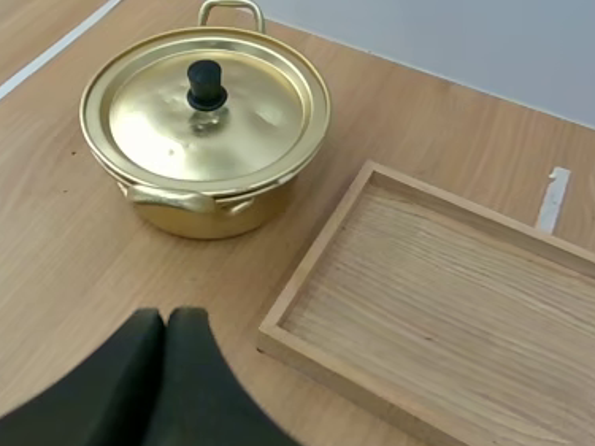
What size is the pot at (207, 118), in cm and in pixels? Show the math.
Real span ~ 16.5 cm
Edges: (150, 39), (279, 212)
Apparent span = sqrt((279 - 150)**2 + (212 - 39)**2) = 216 px
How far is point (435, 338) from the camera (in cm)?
37.4
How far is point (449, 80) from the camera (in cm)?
54.9
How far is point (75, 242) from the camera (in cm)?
43.7
